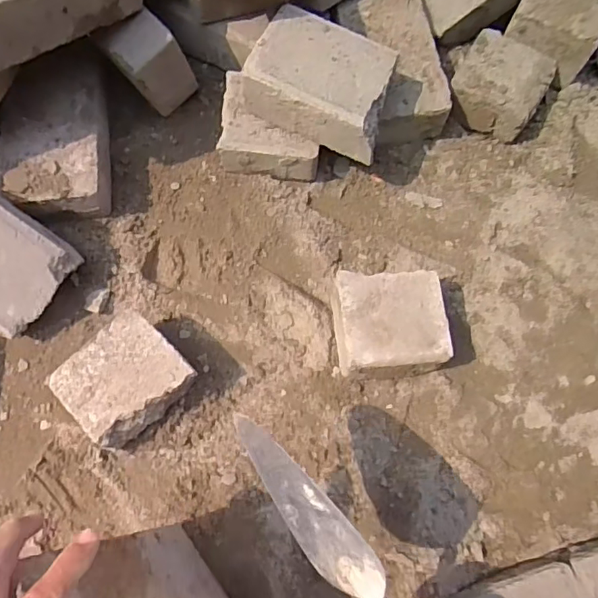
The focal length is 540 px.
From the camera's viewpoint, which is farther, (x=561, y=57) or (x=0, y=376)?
(x=561, y=57)

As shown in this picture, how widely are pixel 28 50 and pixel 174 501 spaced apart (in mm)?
444

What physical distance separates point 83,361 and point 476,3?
61.7 centimetres

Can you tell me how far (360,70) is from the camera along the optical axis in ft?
1.831

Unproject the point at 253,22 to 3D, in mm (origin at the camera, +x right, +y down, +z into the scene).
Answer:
(-54, -329, 640)

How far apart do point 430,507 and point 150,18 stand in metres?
0.580

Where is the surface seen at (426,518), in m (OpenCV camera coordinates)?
(0.123, 0.212, 0.518)

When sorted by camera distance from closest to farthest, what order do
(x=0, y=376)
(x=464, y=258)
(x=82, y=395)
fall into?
(x=82, y=395)
(x=0, y=376)
(x=464, y=258)

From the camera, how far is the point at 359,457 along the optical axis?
1.784ft

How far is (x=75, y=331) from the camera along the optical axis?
57.6 centimetres

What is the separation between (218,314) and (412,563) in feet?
1.029

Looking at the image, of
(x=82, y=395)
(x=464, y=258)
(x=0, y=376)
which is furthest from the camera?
(x=464, y=258)

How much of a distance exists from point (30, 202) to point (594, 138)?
676 millimetres

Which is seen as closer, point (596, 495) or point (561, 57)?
point (596, 495)

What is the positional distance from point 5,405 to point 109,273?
6.74 inches

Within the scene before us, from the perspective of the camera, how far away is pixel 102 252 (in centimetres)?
60.4

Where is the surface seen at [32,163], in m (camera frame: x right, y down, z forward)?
(-0.286, -0.145, 0.577)

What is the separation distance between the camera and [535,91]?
0.643 metres

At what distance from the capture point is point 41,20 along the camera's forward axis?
0.488m

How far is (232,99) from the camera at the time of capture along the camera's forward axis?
0.612m

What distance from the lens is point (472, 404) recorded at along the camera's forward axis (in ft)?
1.846

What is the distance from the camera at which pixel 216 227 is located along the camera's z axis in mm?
628

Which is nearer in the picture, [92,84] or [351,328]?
[351,328]
